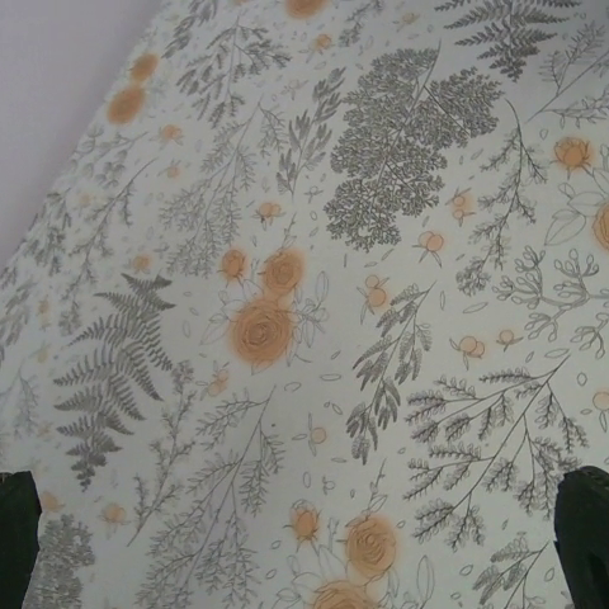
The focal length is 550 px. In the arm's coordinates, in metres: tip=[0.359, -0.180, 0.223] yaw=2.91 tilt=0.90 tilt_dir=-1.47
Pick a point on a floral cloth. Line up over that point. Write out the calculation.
Floral cloth: pixel (410, 273)
Going straight down, the gripper lands at: (457, 520)
Error right in the picture ≈ -0.011 m
Error up in the picture ≈ 0.138 m
Picture right, in the arm's axes = (cos(yaw), sin(yaw)) = (cos(2.91), sin(2.91)) = (-0.973, 0.230)
Picture up, in the arm's axes = (-sin(yaw), cos(yaw)) = (-0.230, -0.973)
Move = error right × picture right + error up × picture up = -0.011 × (-0.973, 0.230) + 0.138 × (-0.230, -0.973) = (-0.021, -0.137) m
Goal = tip + move = (0.359, -0.180) + (-0.021, -0.137) = (0.338, -0.317) m
Length of the move = √((-0.021)² + (-0.137)²) = 0.139 m
Lined up already (within 0.02 m)? 0.139 ≥ 0.02, so no
